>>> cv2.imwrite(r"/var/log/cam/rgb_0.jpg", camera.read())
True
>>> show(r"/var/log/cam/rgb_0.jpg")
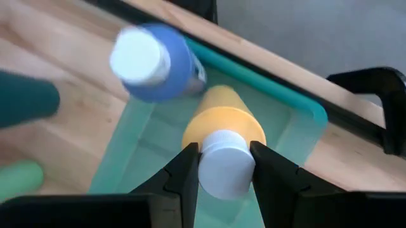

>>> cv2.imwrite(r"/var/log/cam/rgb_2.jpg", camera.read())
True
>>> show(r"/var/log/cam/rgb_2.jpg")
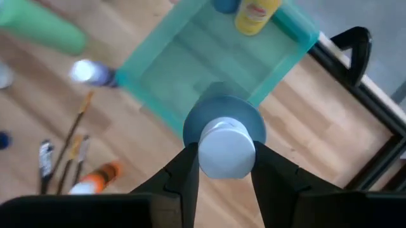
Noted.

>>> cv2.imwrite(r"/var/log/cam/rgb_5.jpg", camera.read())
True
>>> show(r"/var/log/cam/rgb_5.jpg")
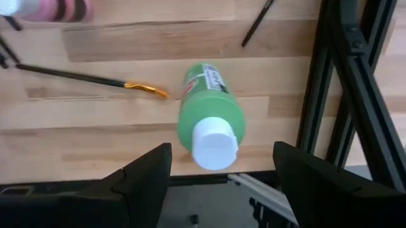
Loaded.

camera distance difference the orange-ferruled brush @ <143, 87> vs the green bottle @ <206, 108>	126 millimetres
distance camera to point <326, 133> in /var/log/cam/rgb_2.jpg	366 millimetres
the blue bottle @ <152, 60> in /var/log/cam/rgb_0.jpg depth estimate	101 millimetres
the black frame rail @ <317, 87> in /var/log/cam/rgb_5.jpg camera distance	252 millimetres
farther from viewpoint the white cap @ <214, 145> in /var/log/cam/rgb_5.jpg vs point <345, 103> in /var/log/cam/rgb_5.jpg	point <345, 103> in /var/log/cam/rgb_5.jpg
